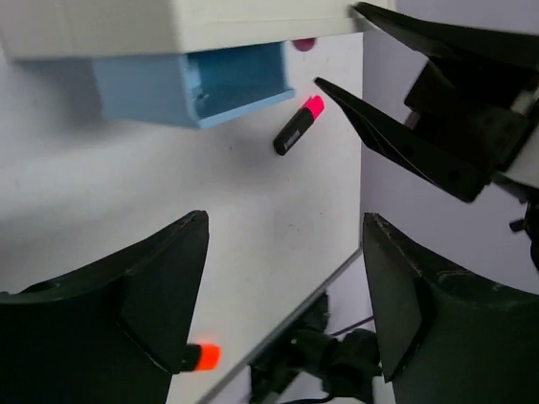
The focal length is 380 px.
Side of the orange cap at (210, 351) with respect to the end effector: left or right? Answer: Left
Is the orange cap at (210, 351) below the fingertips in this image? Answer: Yes
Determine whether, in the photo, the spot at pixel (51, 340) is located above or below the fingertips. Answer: Below
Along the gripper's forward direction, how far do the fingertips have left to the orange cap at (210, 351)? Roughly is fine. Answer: 3 centimeters
